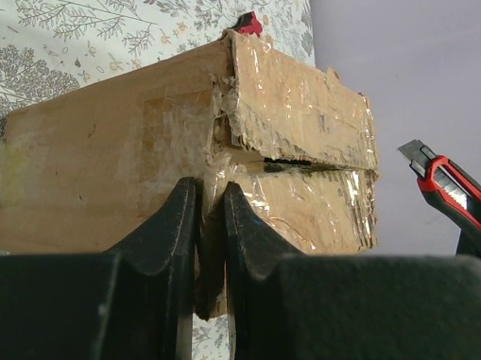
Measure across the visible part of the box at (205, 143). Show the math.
True size: about 25.9 cm
Endpoints: (4, 138), (375, 149)
Size in pixels = sqrt((375 - 4)^2 + (149 - 138)^2) = 371 px
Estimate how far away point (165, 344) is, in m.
0.067
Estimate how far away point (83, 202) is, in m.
0.180
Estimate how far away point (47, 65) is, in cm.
31.8
